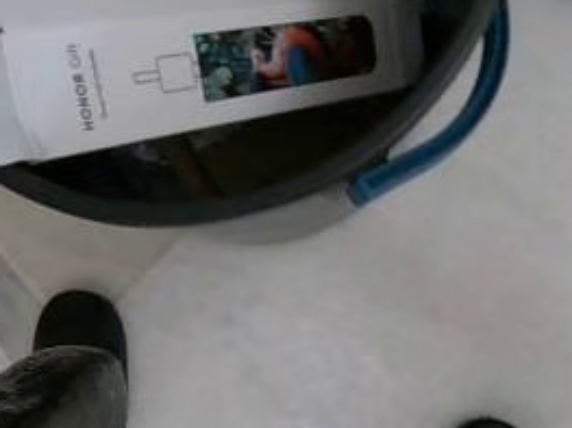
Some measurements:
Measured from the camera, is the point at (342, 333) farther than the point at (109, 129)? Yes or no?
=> Yes.
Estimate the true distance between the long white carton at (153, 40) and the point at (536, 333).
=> 33.7 cm.
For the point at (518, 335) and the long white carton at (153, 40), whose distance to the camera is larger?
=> The point at (518, 335).
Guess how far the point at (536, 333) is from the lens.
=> 60.7 cm.
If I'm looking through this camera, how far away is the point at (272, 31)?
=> 48.0 cm.
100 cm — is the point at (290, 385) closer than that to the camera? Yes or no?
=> Yes.
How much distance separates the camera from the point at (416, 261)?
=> 62.4 cm.
